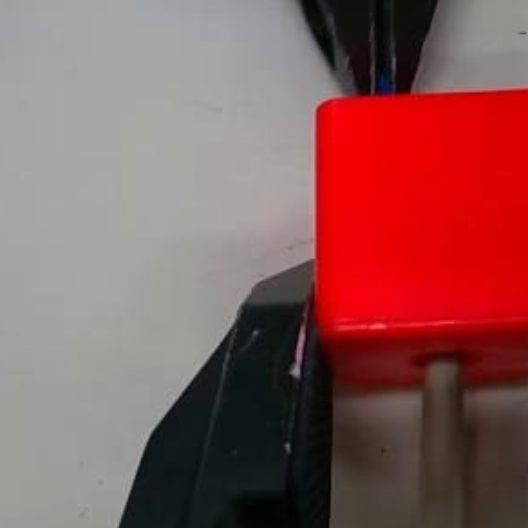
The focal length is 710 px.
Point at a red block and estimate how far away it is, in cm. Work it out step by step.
Location: (445, 234)
Edges: (444, 95), (455, 355)
Size in the image = sqrt((455 - 444)^2 + (355 - 95)^2) = 260 px
Real size ≈ 3.0 cm
Distance = focal length * real size / size in the image = 710 * 3.0 / 260 = 8.2 cm
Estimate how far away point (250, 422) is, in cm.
6.4
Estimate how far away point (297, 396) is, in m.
0.07
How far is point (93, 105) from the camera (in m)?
0.12
